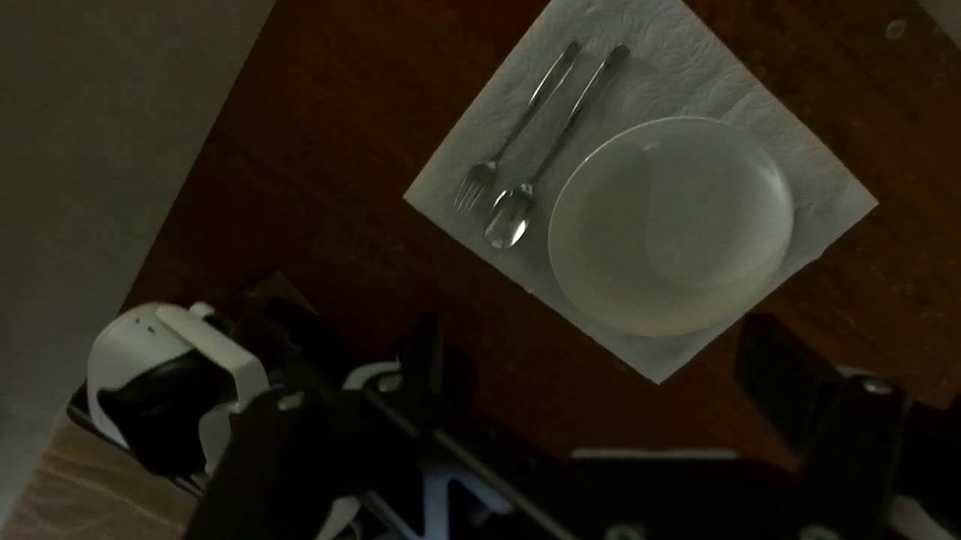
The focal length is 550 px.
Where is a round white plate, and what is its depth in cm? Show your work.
Pixel: (672, 216)
Edge pixels: (552, 267), (787, 185)
Apparent size = sqrt((787 - 552)**2 + (267 - 185)**2) = 249 px
Real size ~ 21.5 cm
Depth = focal length * real size / apparent size = 550 * 21.5 / 249 = 47.5 cm
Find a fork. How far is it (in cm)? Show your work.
Pixel: (478, 181)
Edge pixels: (456, 209), (581, 50)
Apparent size = sqrt((581 - 456)**2 + (209 - 50)**2) = 202 px
Real size ~ 17.9 cm
Depth = focal length * real size / apparent size = 550 * 17.9 / 202 = 48.7 cm
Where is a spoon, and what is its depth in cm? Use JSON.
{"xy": [508, 220], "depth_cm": 53.5}
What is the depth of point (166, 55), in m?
0.48
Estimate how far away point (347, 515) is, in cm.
67.5
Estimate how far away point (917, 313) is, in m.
0.56
